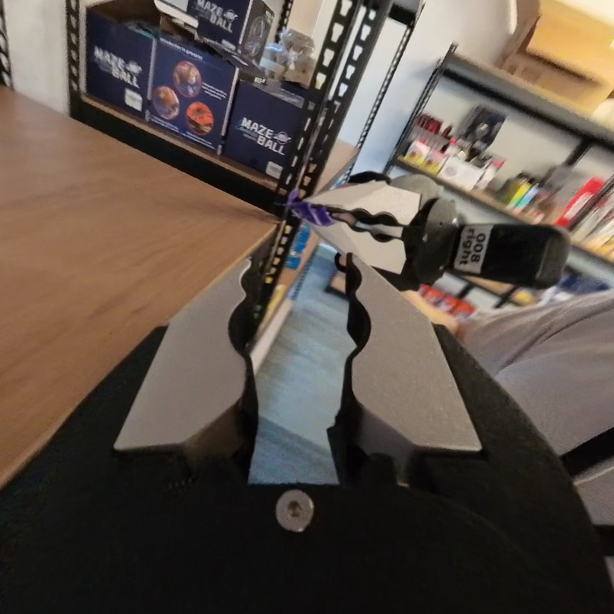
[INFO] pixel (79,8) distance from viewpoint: 64 centimeters
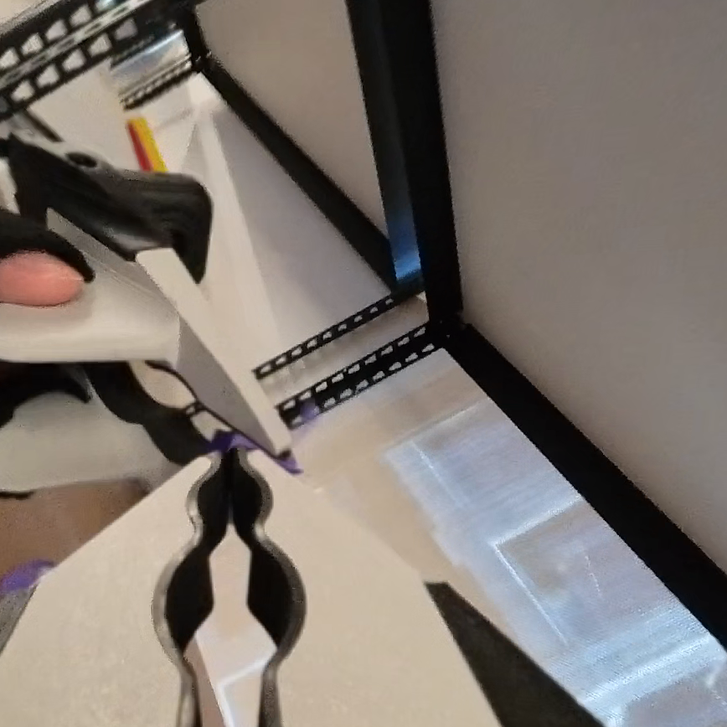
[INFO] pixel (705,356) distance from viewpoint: 69 centimeters
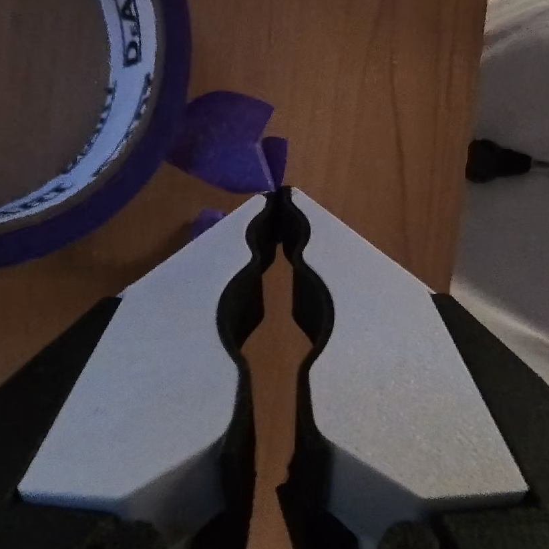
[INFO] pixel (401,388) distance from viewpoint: 8 centimeters
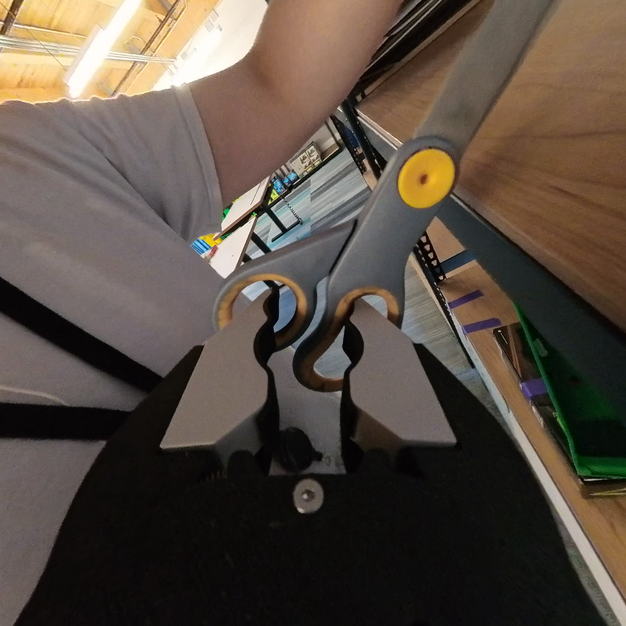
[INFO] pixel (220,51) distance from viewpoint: 469 centimeters
